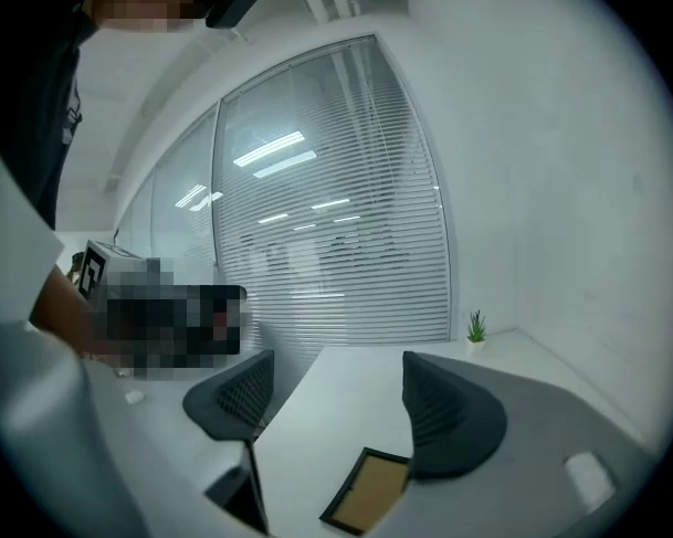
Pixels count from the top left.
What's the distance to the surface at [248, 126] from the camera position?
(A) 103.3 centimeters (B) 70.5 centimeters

(B)

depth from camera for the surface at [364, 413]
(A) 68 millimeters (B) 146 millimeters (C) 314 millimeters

(C)

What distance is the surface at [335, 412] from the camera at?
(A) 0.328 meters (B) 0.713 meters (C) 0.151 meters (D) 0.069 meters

(A)

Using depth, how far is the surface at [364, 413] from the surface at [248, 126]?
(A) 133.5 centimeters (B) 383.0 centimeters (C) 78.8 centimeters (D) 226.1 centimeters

(A)

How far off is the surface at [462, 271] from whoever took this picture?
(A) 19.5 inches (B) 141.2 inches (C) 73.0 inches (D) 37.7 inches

(A)

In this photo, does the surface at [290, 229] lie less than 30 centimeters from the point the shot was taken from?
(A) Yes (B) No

(B)

